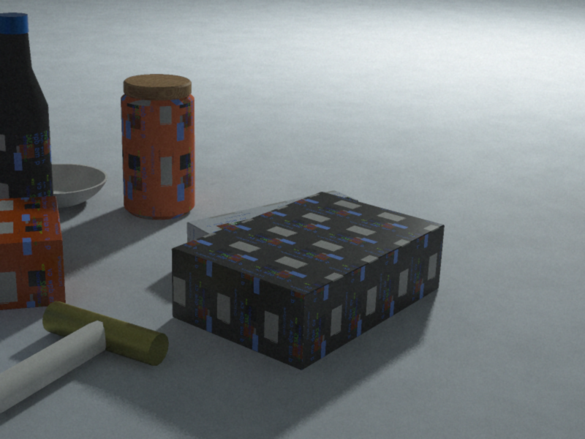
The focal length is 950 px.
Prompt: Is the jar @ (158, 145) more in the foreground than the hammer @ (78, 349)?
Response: No.

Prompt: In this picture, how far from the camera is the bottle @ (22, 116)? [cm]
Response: 94.9

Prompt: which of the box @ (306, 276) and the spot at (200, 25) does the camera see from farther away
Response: spot at (200, 25)

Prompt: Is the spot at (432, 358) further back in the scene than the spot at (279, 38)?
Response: No.

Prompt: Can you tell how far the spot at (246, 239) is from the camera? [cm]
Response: 83.7

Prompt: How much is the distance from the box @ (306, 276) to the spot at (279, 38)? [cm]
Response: 160.5

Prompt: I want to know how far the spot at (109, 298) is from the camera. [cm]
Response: 86.9

